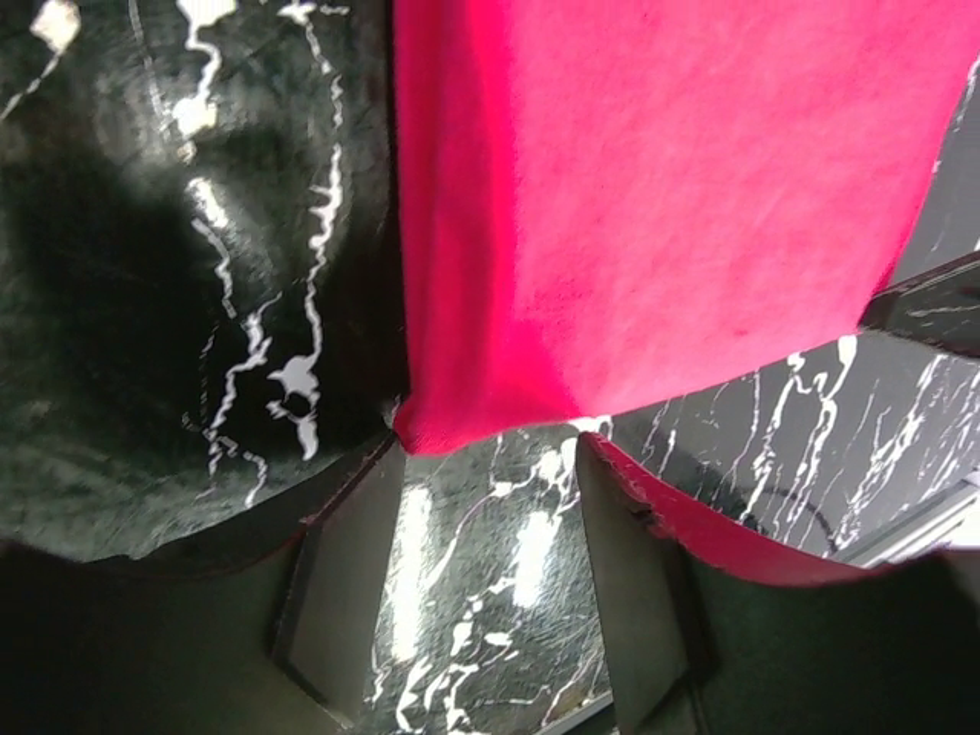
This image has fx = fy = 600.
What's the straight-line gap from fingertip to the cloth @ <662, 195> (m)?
roughly 0.077 m
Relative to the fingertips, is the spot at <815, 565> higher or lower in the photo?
lower
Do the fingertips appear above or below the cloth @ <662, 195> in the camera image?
below
